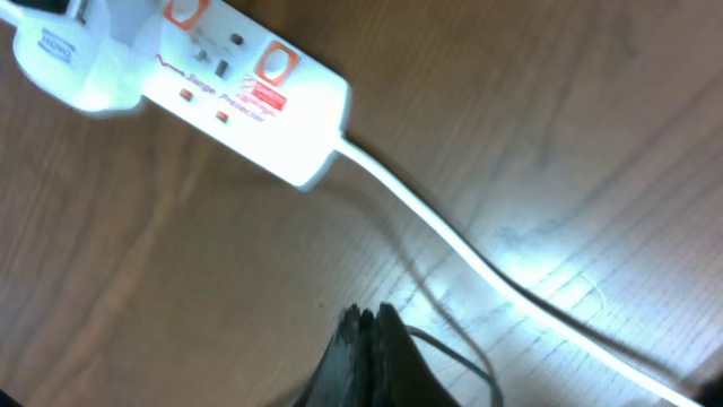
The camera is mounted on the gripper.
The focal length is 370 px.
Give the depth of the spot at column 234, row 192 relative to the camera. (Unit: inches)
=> About 9.2 in from the camera.
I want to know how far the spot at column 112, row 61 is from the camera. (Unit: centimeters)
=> The depth is 16.4 cm.
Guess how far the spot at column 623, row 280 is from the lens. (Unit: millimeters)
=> It's roughly 236 mm from the lens.
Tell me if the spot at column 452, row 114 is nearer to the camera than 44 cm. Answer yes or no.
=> Yes
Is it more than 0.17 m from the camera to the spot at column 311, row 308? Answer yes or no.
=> Yes
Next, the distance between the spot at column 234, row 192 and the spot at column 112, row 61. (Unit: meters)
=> approx 0.096 m
